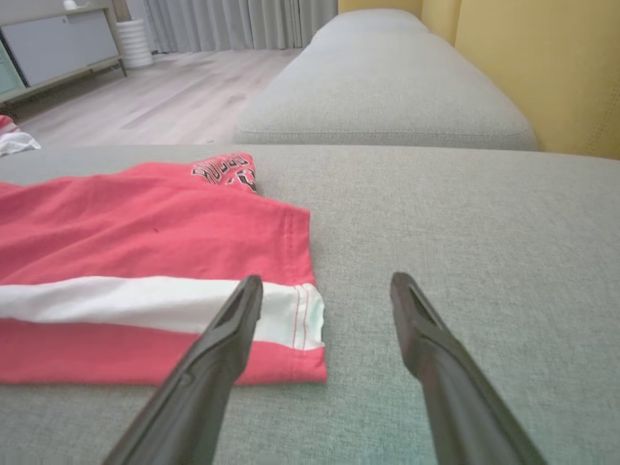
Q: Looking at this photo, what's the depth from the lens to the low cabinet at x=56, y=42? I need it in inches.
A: 82.5 inches
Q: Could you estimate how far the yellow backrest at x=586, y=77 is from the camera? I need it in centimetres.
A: 46.7 centimetres
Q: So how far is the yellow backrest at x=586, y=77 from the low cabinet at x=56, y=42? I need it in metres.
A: 2.779 metres
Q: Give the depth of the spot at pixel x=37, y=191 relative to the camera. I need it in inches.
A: 8.9 inches
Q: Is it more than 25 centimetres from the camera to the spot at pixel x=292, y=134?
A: yes
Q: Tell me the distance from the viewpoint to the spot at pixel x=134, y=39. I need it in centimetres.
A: 287.3 centimetres
